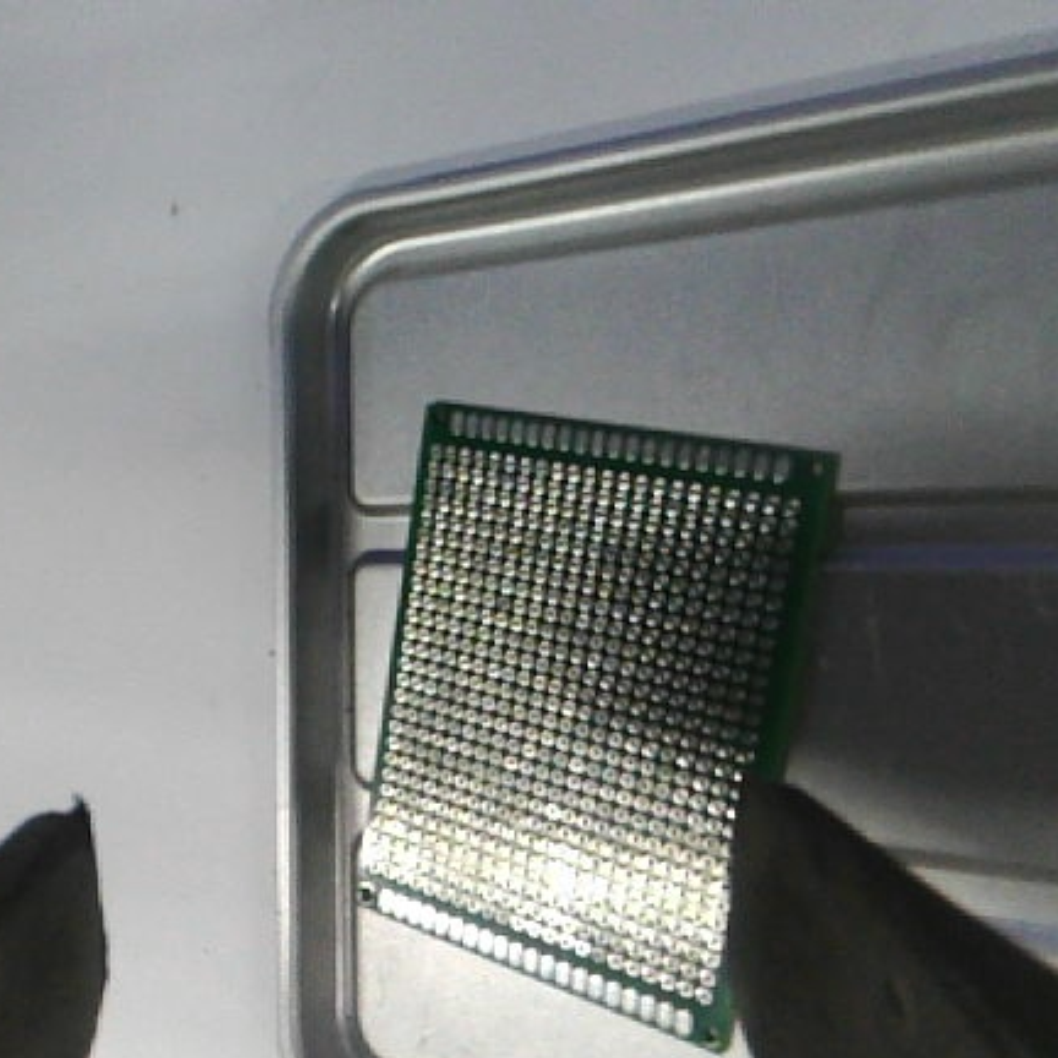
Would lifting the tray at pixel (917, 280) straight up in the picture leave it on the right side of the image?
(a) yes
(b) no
a
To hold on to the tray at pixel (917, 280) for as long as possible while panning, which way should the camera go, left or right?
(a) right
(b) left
a
